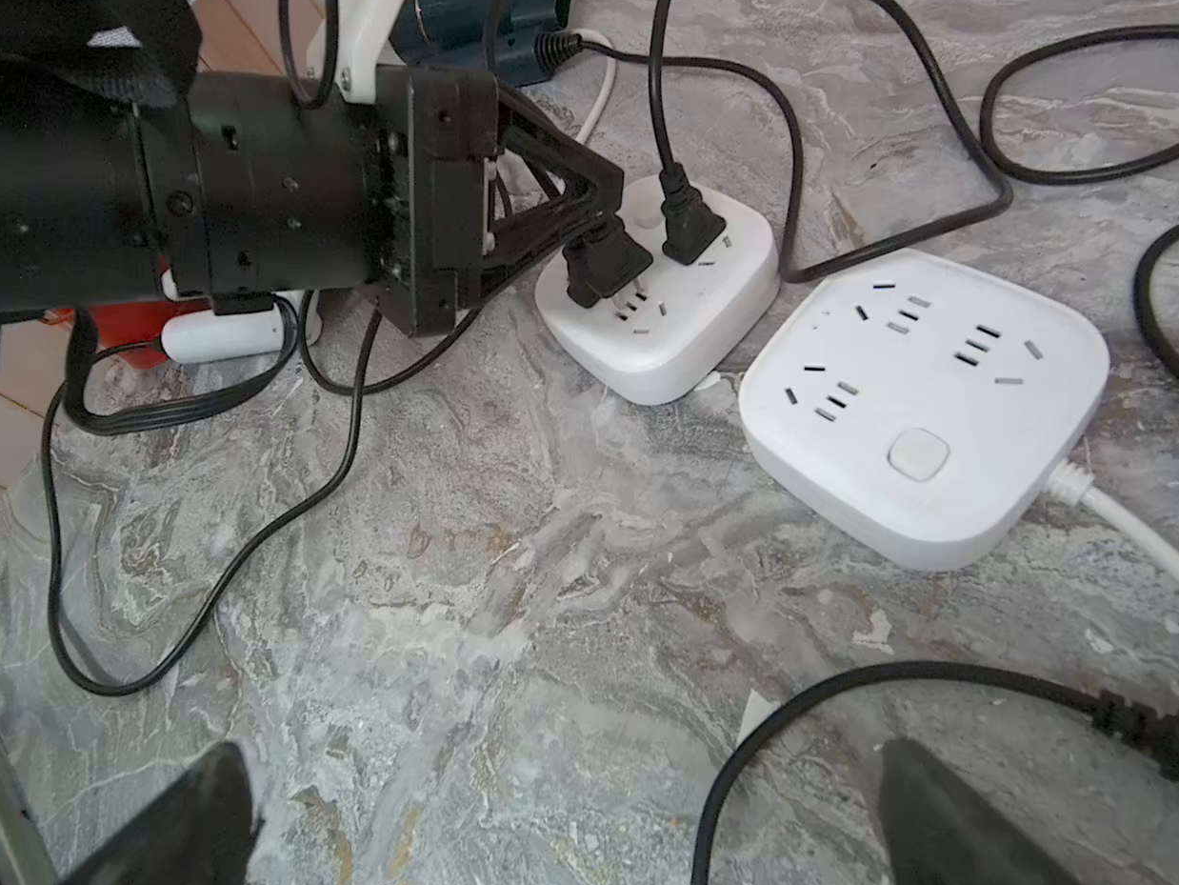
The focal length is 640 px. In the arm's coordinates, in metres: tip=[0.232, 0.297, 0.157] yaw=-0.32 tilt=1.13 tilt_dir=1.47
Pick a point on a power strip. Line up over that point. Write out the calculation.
Power strip: at (681, 348)
Spot straight below the gripper: (754, 846)
Error right in the image: about 0.001 m
Error up in the image: about 0.166 m
Image right, in the arm's axes = (cos(yaw), sin(yaw)) = (cos(-0.32), sin(-0.32)) = (0.949, -0.315)
Image up, in the arm's axes = (-sin(yaw), cos(yaw)) = (0.315, 0.949)
Move = error right * image right + error up * image up = 0.001 * (0.949, -0.315) + 0.166 * (0.315, 0.949) = (0.053, 0.157) m
Target = tip + move = (0.232, 0.297) + (0.053, 0.157) = (0.285, 0.454) m
Length of the move = sqrt(0.053^2 + 0.157^2) = 0.166 m
Already lined up (within 0.02 m)? 0.166 >= 0.02, so no
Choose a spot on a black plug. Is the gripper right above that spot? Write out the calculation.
Black plug: at (609, 264)
Spot straight below the gripper: (754, 846)
Error right in the image: about -0.022 m
Error up in the image: about 0.197 m
Image right, in the arm's axes = (cos(yaw), sin(yaw)) = (cos(-0.32), sin(-0.32)) = (0.949, -0.315)
Image up, in the arm's axes = (-sin(yaw), cos(yaw)) = (0.315, 0.949)
Move = error right * image right + error up * image up = -0.022 * (0.949, -0.315) + 0.197 * (0.315, 0.949) = (0.041, 0.194) m
Target = tip + move = (0.232, 0.297) + (0.041, 0.194) = (0.273, 0.491) m
Length of the move = sqrt(0.041^2 + 0.194^2) = 0.198 m
Lined up (within 0.02 m)? 0.198 >= 0.02, so no
